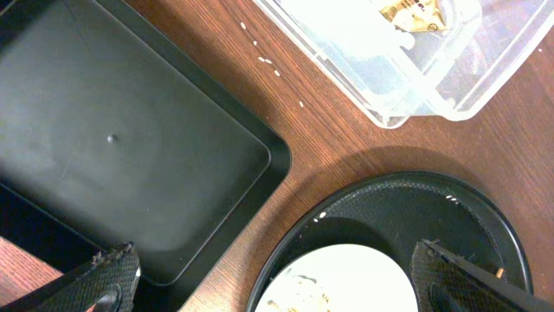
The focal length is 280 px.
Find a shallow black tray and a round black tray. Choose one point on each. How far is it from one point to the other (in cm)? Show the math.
Shallow black tray: at (144, 161), depth ~ 25.3 cm
Round black tray: at (399, 208), depth ~ 31.6 cm
Difference across the image ~ 26.3 cm
Depth difference = 31.6 - 25.3 = 6.3 cm
Total distance = sqrt(difference across the image**2 + depth difference**2) = sqrt(26.3**2 + 6.3**2) = 27.0 cm
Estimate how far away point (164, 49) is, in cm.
24.4
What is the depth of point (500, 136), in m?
0.353
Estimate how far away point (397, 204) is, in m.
0.315
